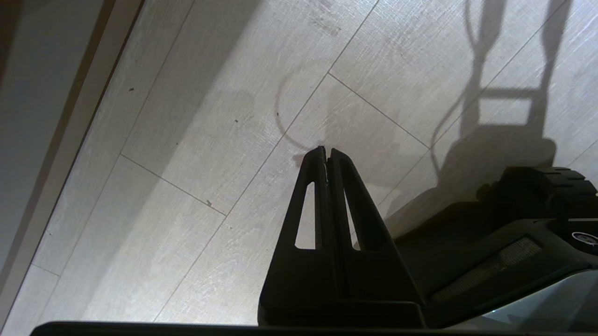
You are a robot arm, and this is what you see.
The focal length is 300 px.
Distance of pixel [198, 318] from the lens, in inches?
24.3 inches
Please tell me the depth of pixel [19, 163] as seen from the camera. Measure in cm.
41.4 centimetres
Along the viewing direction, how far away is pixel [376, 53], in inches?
16.3 inches
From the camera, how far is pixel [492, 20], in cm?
39.5 centimetres
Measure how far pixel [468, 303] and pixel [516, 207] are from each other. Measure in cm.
21.1 centimetres
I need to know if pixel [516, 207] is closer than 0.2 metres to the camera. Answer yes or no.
No
